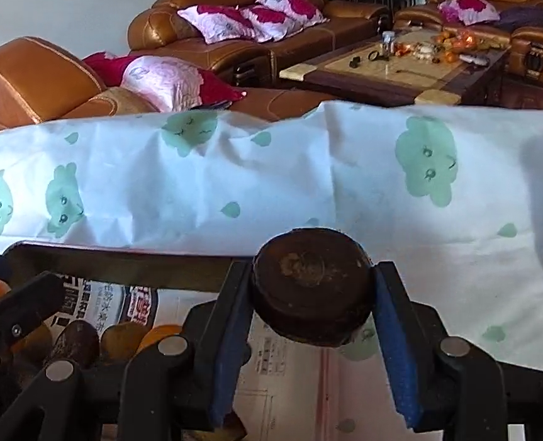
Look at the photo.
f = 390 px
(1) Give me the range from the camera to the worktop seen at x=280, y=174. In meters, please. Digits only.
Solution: 0.254
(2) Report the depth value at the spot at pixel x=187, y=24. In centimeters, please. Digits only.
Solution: 219.5
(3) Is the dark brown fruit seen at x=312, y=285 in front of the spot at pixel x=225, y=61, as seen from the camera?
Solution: yes
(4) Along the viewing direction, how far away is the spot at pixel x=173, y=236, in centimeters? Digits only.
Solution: 27.4
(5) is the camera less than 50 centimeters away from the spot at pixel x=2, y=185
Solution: yes
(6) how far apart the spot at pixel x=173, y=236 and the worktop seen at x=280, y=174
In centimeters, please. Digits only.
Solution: 9.0
